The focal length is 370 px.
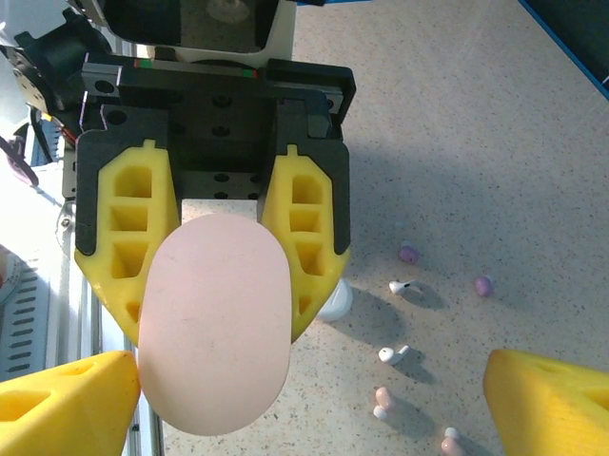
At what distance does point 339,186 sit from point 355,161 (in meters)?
0.37

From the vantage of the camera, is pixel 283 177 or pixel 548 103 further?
pixel 548 103

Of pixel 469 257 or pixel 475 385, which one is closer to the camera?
pixel 475 385

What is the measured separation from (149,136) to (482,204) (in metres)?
0.44

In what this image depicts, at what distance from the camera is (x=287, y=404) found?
1.109ft

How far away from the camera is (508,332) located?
0.39 metres

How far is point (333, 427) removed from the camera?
33.2cm

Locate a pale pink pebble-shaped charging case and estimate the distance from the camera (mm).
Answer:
(214, 323), 98 mm

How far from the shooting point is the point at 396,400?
0.35 m

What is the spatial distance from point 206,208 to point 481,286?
0.32 m

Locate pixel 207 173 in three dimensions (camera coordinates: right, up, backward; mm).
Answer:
(-42, 25, -161)

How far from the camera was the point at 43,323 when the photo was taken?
1.170 feet

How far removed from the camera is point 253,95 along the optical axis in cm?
12.7

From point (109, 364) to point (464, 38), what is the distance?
2.423 ft

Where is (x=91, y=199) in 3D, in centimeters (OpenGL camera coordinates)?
(-6.4, 0.9, -11.0)

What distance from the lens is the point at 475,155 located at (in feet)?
1.66

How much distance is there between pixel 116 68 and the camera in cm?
12.6

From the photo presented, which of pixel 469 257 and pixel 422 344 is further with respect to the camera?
pixel 469 257

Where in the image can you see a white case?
[335,299]
